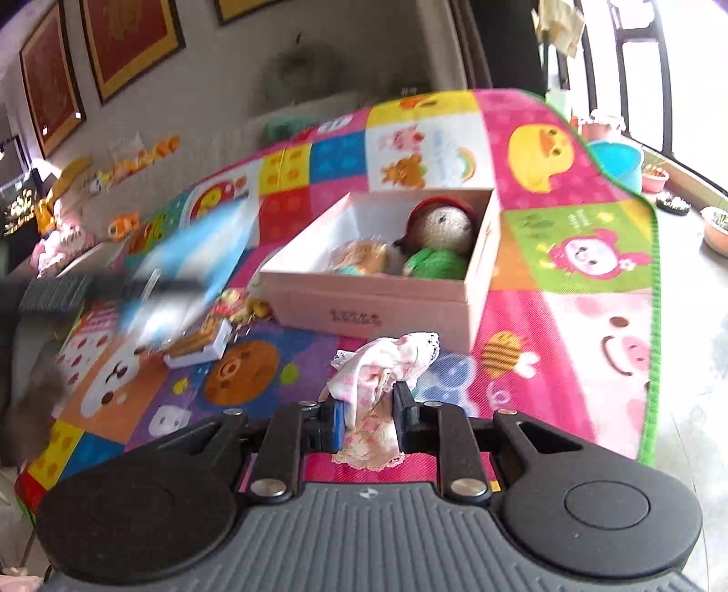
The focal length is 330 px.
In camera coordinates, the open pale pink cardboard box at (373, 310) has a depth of 27.6 cm.
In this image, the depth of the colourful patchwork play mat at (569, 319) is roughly 27.8 cm.
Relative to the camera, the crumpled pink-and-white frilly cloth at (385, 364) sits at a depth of 12.7 cm.
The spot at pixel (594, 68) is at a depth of 212.4 cm.
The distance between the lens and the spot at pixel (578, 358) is 24.0 cm.
